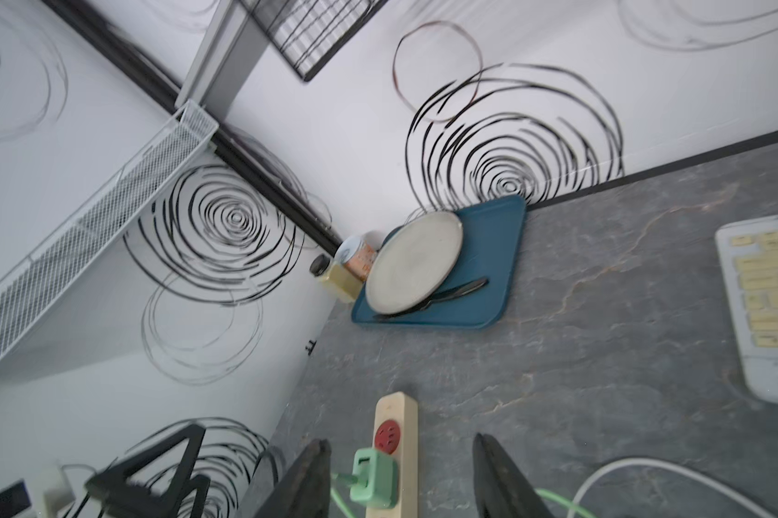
Relative to the gripper, how far over to the left or right is the green charger at <373, 477>? Left: 2.8 centimeters
How far does the power strip at <396, 417> sit from the gripper fingertips? 28.5 centimeters
From the gripper's perspective, how far above or below its aim is the green charger at <373, 477>? Down: 18.6 centimeters
After a 4 centimeters push forward along its pointing axis, is the end effector still shy of the green charger at <373, 477>? Return a boolean. True
